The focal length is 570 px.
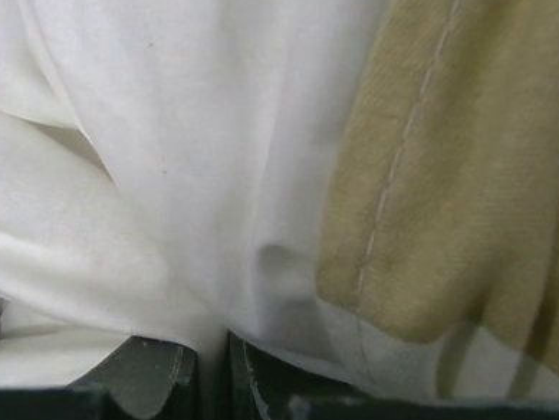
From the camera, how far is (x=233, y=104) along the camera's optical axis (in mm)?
104

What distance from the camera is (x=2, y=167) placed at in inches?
4.59

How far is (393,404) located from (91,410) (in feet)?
0.057

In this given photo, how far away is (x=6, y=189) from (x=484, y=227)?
0.097 meters

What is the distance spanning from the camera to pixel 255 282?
101mm

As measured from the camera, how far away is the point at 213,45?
4.12 inches

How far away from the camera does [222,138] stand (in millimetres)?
104

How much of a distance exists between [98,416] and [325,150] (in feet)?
0.251

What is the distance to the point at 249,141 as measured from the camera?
0.104m

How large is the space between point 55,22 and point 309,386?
8.7 centimetres

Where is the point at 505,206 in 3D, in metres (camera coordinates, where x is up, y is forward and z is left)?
(0.001, 0.100, -0.039)

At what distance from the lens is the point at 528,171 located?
0.100 m

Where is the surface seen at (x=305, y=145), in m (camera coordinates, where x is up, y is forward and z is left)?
(0.012, 0.101, -0.005)

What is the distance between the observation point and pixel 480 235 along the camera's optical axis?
100 mm

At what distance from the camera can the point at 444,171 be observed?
102 millimetres

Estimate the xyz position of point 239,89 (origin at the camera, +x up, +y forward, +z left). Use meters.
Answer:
(0.023, 0.104, 0.008)

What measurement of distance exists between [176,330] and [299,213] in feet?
0.099
